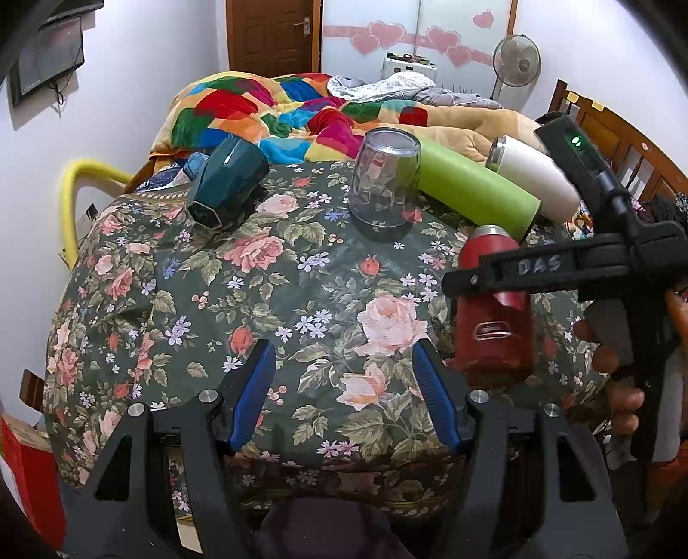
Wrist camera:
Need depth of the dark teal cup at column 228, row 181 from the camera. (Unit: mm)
230mm
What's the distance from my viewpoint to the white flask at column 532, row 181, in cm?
25.2cm
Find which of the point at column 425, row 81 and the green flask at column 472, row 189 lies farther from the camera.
the point at column 425, row 81
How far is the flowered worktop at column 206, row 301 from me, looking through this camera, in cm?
20.8cm
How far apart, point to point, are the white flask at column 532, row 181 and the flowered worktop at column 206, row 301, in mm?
384mm
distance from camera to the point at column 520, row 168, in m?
0.253m
